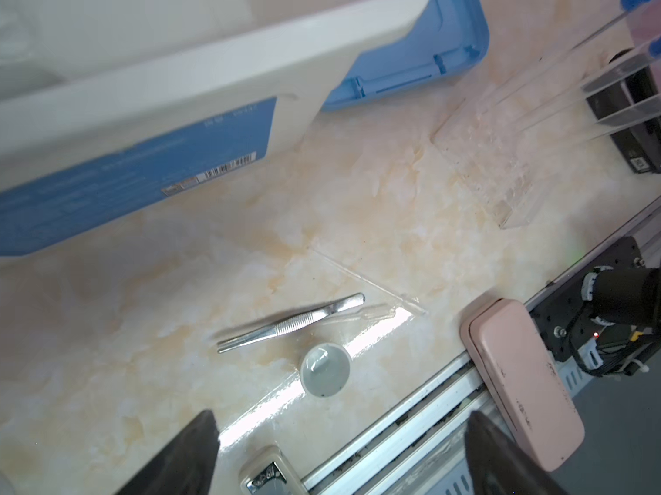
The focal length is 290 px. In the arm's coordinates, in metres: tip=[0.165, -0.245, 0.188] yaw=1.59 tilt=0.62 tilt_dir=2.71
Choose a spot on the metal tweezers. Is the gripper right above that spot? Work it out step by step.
Metal tweezers: at (289, 325)
Spot straight below the gripper: (276, 337)
Gap right in the picture ≈ 0.010 m
Gap up in the picture ≈ 0.011 m
Picture right, in the arm's axes = (cos(yaw), sin(yaw)) = (cos(1.59), sin(1.59)) = (-0.019, 1.000)
Picture up, in the arm's axes = (-sin(yaw), cos(yaw)) = (-1.000, -0.019)
Move = gap right * picture right + gap up * picture up = 0.010 * (-0.019, 1.000) + 0.011 * (-1.000, -0.019) = (-0.011, 0.010) m
Target = tip + move = (0.165, -0.245) + (-0.011, 0.010) = (0.154, -0.235) m
Distance to move = sqrt((-0.011)^2 + 0.010^2) = 0.015 m
Lined up (within 0.02 m)? 0.015 < 0.02, so yes
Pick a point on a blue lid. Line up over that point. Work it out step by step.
Blue lid: at (443, 48)
Spot straight below the gripper: (276, 337)
Gap right in the picture ≈ 0.177 m
Gap up in the picture ≈ 0.291 m
Picture right, in the arm's axes = (cos(yaw), sin(yaw)) = (cos(1.59), sin(1.59)) = (-0.019, 1.000)
Picture up, in the arm's axes = (-sin(yaw), cos(yaw)) = (-1.000, -0.019)
Move = gap right * picture right + gap up * picture up = 0.177 * (-0.019, 1.000) + 0.291 * (-1.000, -0.019) = (-0.294, 0.171) m
Target = tip + move = (0.165, -0.245) + (-0.294, 0.171) = (-0.129, -0.074) m
Distance to move = sqrt((-0.294)^2 + 0.171^2) = 0.340 m
Lined up to begin with (within 0.02 m)? 0.340 >= 0.02, so no
